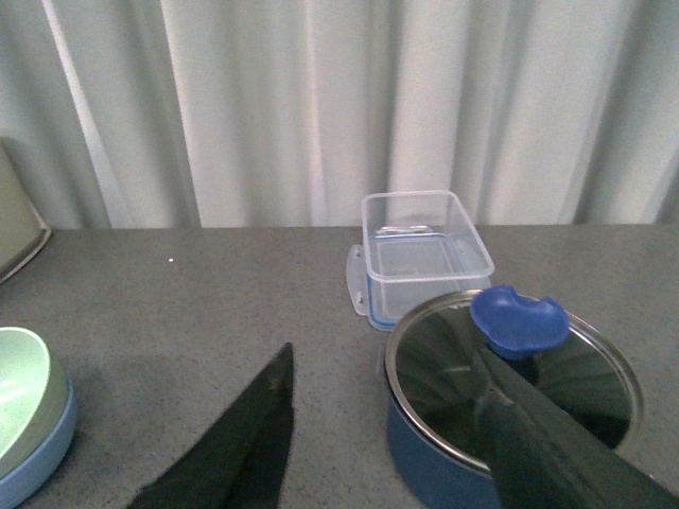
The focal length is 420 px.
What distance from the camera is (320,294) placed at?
530 millimetres

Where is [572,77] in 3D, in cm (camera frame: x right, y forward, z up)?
(30.2, 54.4, 23.6)

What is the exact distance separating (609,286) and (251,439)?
0.590 m

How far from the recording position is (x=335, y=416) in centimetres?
37.4

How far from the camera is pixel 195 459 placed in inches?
2.53

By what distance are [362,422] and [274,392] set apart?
1.022 ft

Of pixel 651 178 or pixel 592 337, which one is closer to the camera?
pixel 592 337

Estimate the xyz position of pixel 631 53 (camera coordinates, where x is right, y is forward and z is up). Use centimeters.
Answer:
(39.4, 56.5, 27.8)

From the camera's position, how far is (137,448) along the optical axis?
13.78 inches

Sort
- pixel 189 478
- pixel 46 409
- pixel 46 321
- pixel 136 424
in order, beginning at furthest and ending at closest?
pixel 46 321
pixel 136 424
pixel 46 409
pixel 189 478

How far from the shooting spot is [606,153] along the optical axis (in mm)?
642

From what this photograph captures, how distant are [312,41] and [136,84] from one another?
25.2 centimetres

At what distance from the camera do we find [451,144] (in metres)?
0.593

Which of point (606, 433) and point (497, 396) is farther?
point (606, 433)

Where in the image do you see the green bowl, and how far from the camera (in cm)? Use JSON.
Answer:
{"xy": [21, 392], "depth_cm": 35.3}

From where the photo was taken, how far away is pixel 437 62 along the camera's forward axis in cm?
52.9

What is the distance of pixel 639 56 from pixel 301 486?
671mm

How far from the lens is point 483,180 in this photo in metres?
0.647

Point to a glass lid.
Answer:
(440, 361)
